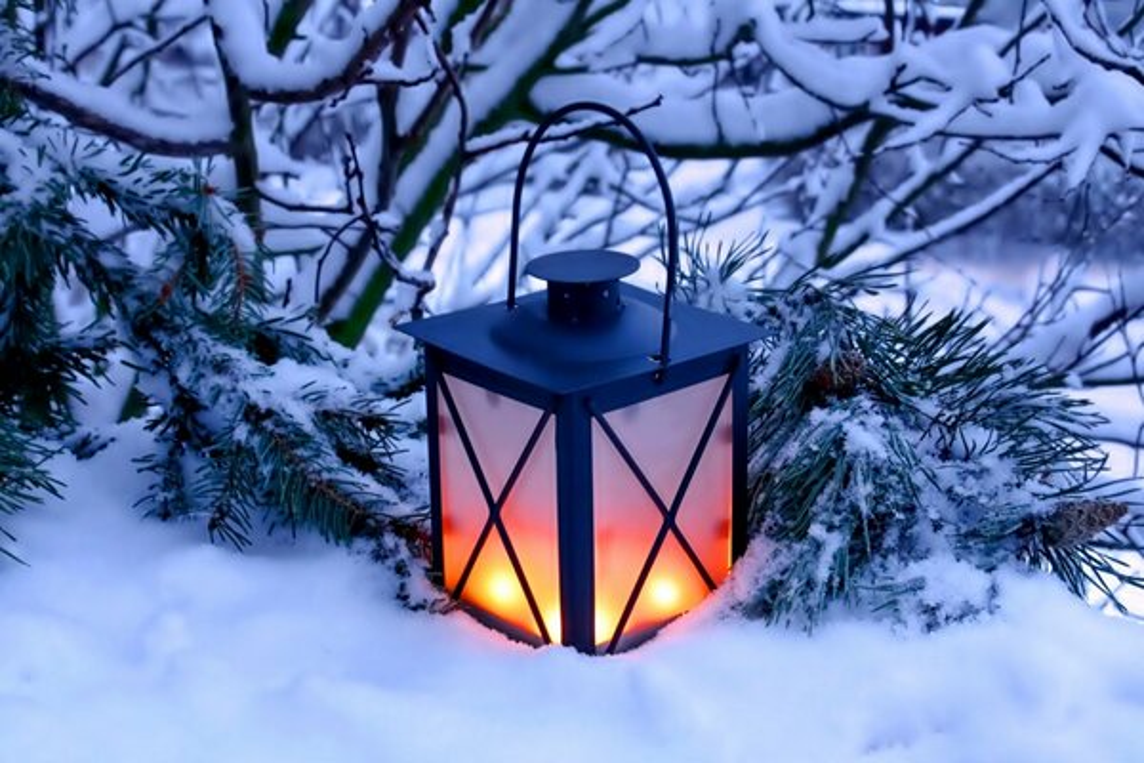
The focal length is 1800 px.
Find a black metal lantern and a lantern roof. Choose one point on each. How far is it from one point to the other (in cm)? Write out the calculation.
Black metal lantern: pixel (584, 443), depth ~ 74.1 cm
Lantern roof: pixel (580, 344), depth ~ 75.7 cm
Offset across the image ~ 4.1 cm
Depth offset = 75.7 - 74.1 = 1.6 cm
Distance = sqrt(offset across the image**2 + depth offset**2) = sqrt(4.1**2 + 1.6**2) = 4.4 cm
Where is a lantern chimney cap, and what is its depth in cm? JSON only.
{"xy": [582, 268], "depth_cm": 77.3}
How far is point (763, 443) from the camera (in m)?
0.847
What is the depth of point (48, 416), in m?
0.926
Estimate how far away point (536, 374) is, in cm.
74.2
